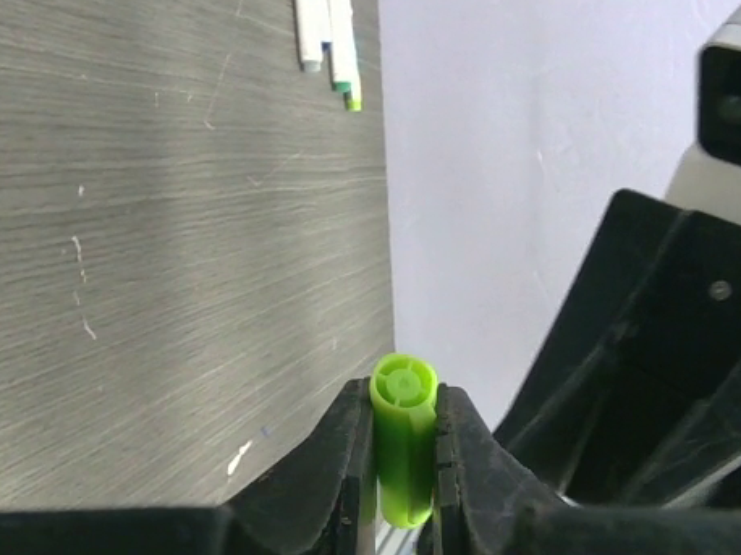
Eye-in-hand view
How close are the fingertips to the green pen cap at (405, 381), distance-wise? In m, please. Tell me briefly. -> Right now, the green pen cap at (405, 381) is 0.025 meters from the gripper tips.
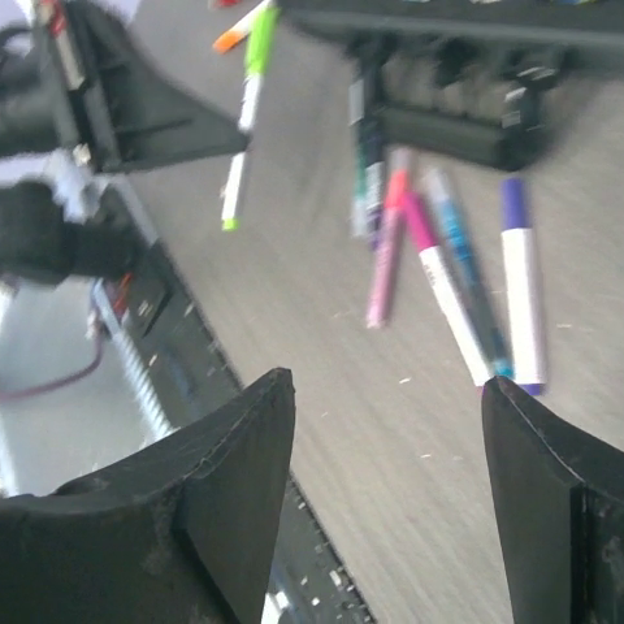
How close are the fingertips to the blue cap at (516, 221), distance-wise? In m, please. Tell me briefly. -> Right now, the blue cap at (516, 221) is 0.193 meters from the gripper tips.
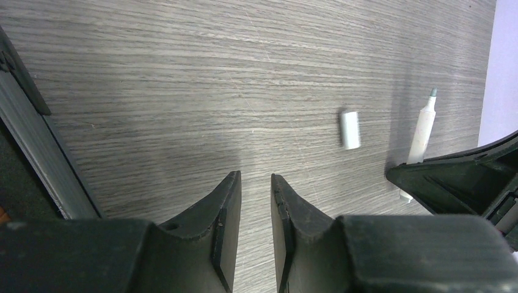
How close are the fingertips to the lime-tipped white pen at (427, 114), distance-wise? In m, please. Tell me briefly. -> Right now, the lime-tipped white pen at (427, 114) is 0.171 meters from the gripper tips.
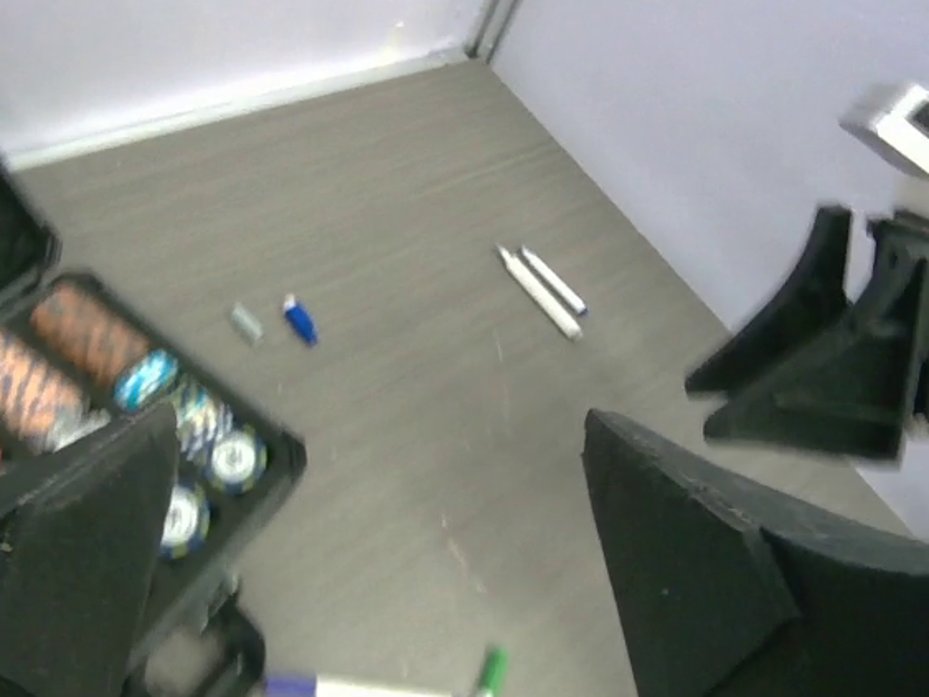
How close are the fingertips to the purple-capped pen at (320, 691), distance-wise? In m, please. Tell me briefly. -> Right now, the purple-capped pen at (320, 691) is 0.334 meters from the gripper tips.
